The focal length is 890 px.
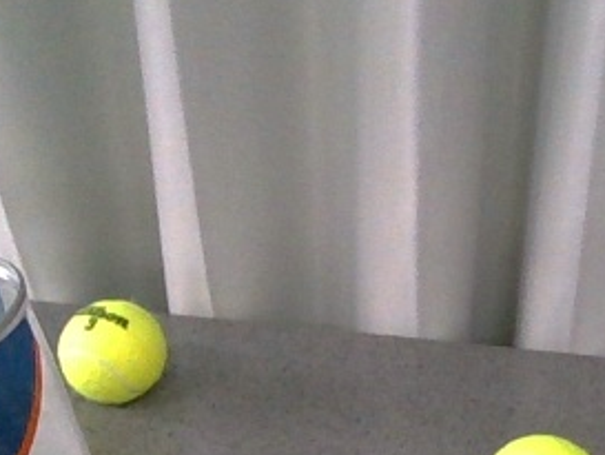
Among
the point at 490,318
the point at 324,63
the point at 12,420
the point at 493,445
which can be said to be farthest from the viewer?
the point at 490,318

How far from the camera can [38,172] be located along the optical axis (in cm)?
70.0

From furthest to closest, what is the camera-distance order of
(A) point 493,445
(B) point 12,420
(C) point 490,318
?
(C) point 490,318
(A) point 493,445
(B) point 12,420

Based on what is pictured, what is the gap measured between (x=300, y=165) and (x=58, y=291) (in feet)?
0.772

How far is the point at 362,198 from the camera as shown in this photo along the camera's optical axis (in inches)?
25.74

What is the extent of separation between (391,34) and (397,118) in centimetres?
5.5

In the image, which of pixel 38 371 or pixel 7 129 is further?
pixel 7 129

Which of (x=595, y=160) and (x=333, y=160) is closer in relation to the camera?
(x=595, y=160)

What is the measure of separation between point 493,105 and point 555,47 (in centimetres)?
5.9

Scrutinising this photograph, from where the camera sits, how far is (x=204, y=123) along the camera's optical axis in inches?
25.02

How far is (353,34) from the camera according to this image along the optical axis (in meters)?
0.609

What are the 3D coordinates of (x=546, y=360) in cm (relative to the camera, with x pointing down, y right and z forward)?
(9.9, 18.2, 64.2)

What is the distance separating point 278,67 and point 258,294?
18.1 cm

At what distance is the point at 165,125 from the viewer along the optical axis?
0.638 m

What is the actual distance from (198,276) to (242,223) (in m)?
0.057

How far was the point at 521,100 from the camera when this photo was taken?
612 millimetres

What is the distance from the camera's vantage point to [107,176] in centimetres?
72.1

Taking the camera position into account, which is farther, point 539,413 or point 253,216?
point 253,216

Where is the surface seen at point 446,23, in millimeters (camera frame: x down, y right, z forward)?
(-127, 91, 567)

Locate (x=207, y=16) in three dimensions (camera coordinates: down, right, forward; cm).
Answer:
(-13.6, -6.0, 60.5)

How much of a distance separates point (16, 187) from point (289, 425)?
28.7cm

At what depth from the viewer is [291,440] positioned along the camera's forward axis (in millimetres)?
560

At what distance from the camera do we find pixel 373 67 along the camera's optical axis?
23.77 inches
